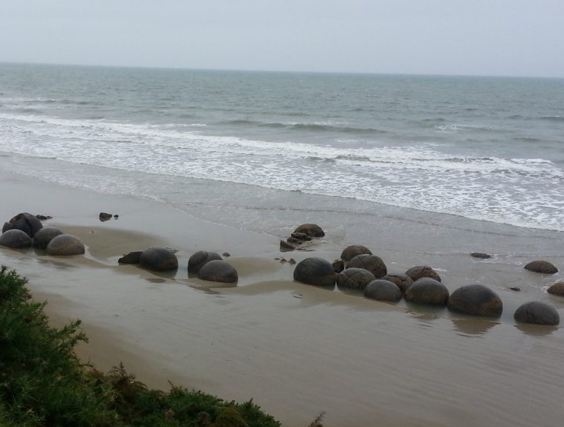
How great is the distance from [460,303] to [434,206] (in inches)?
342

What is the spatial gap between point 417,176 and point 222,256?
12.9 metres

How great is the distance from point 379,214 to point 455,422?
1135cm

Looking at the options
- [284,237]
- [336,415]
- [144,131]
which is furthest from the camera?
[144,131]

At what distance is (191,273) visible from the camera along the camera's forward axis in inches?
487

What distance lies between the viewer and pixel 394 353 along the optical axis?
9198 mm

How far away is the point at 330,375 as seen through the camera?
325 inches

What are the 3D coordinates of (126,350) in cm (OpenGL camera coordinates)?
(-194, -171, -859)

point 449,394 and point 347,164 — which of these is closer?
point 449,394

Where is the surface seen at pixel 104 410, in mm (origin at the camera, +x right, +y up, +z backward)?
(-1338, -1487, -5184)

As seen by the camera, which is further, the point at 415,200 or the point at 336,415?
the point at 415,200

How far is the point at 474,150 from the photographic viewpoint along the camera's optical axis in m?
33.8

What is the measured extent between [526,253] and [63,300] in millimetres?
9938

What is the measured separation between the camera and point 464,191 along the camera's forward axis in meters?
22.2

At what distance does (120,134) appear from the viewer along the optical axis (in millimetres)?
36522

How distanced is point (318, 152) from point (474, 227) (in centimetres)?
1482

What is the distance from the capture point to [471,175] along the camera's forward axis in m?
25.6

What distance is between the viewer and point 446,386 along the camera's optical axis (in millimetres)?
8238

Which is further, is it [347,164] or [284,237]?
[347,164]

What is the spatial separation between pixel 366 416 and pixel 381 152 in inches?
984

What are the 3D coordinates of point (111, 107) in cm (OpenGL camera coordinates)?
(-1396, 871, -5662)

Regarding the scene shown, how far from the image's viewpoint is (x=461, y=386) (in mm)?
8270

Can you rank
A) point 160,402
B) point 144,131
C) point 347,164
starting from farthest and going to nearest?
point 144,131 > point 347,164 > point 160,402
